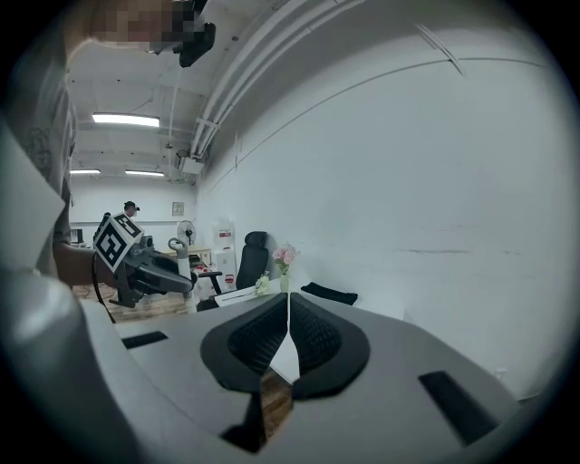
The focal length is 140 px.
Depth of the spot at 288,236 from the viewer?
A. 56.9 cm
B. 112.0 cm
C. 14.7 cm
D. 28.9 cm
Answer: B
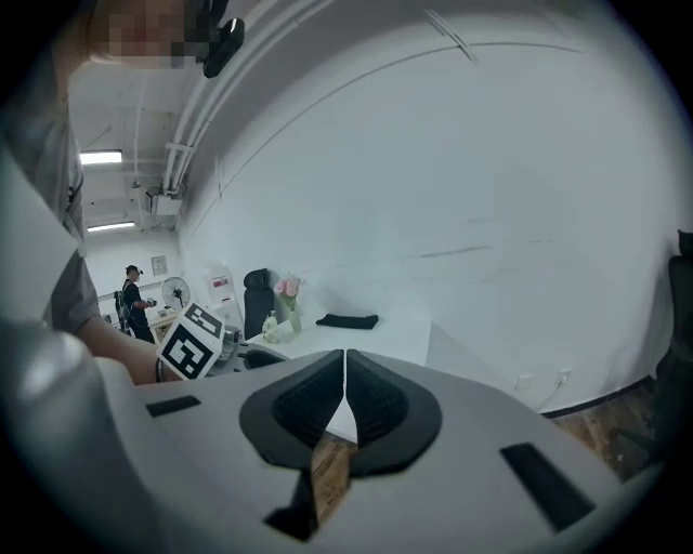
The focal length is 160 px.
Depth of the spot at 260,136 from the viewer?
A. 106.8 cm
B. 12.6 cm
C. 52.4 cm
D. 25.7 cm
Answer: A
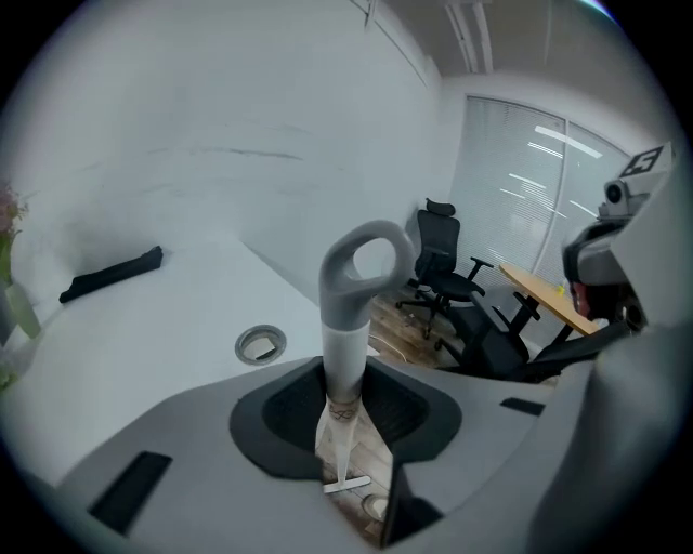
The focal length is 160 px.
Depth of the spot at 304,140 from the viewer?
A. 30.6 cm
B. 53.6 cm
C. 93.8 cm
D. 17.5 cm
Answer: B
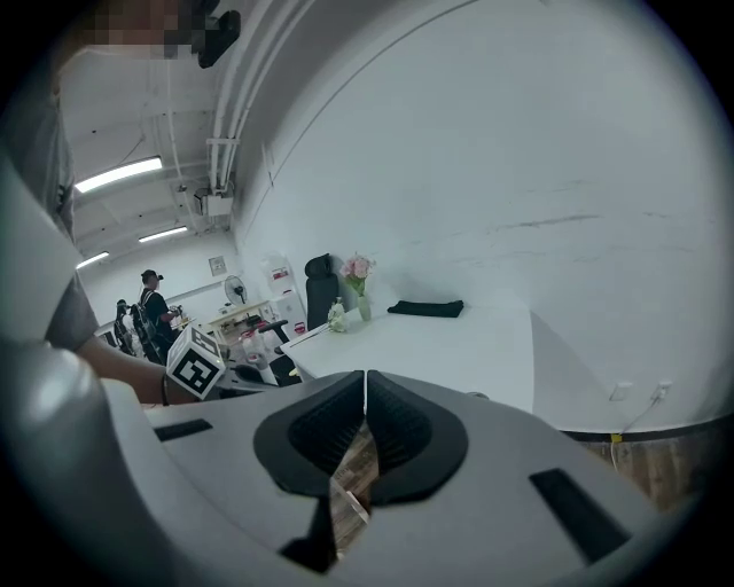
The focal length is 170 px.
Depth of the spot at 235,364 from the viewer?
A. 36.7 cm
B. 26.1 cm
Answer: B
